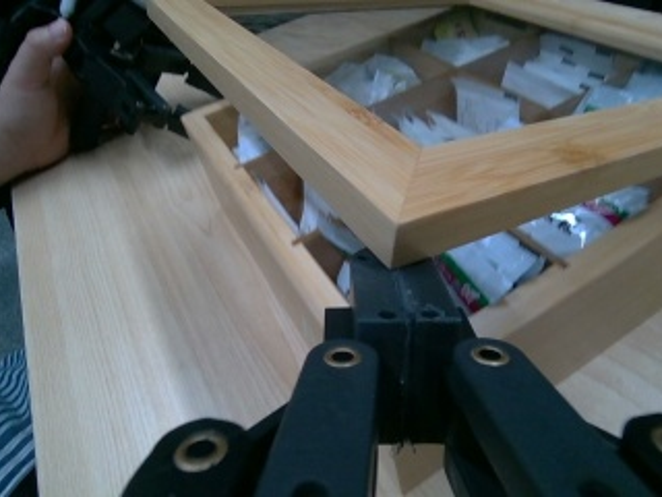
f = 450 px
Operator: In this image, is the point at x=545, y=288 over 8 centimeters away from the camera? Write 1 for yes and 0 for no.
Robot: 1
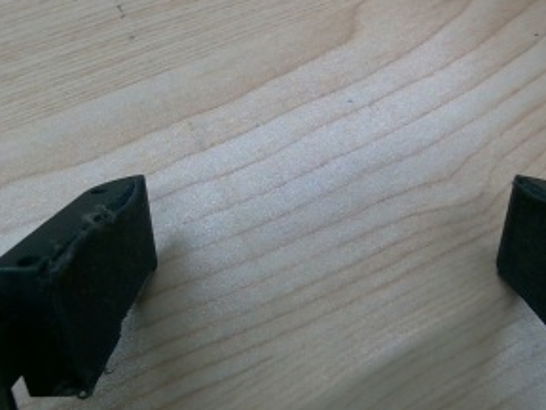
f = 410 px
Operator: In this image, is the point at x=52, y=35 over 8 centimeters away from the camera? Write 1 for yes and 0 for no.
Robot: 1
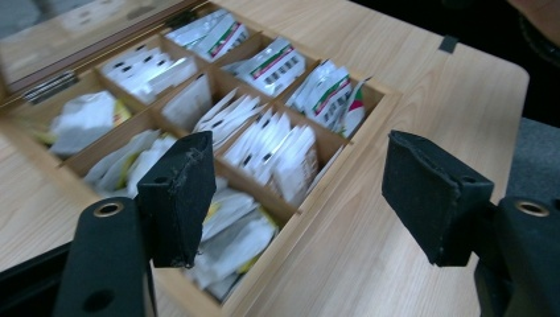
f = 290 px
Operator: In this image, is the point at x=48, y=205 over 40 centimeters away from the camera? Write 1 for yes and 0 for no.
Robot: 0
